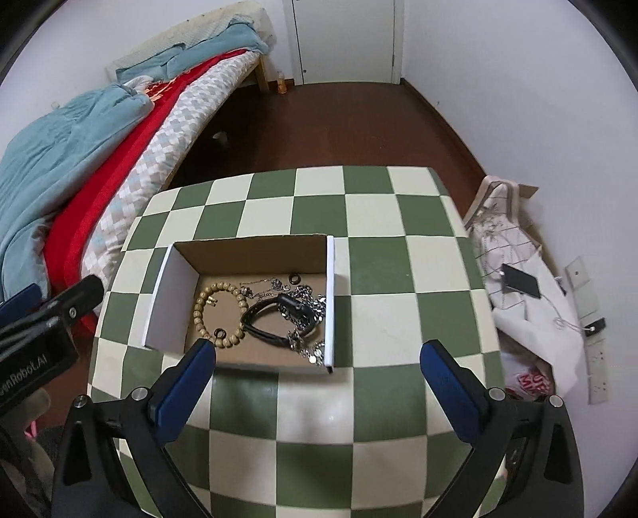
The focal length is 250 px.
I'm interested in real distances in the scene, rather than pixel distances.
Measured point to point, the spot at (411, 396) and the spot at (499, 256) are 53.1 centimetres apart.
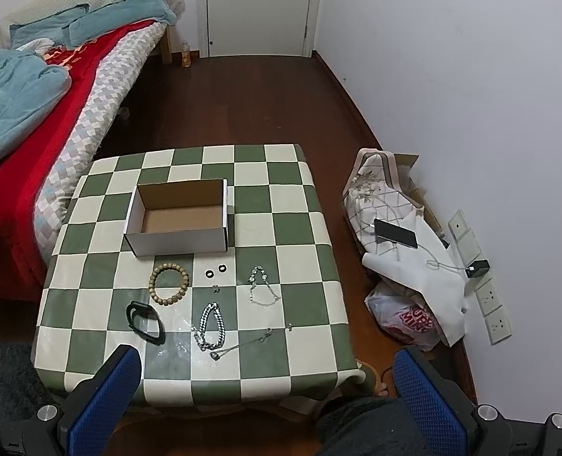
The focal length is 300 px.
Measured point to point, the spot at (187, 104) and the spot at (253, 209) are 135.9 centimetres apart.
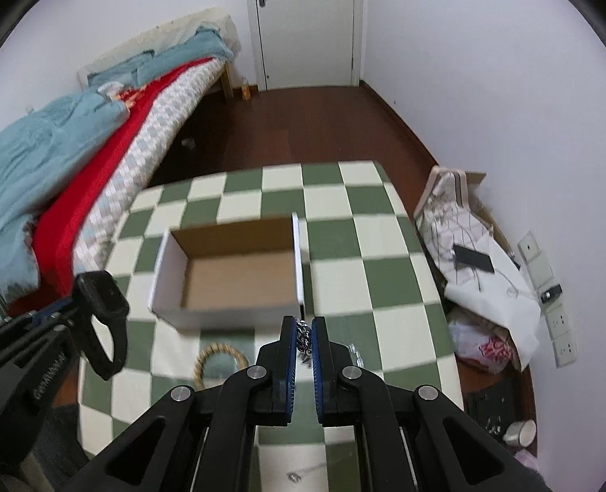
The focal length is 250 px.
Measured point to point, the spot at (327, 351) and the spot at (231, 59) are 203.7 centimetres apart.
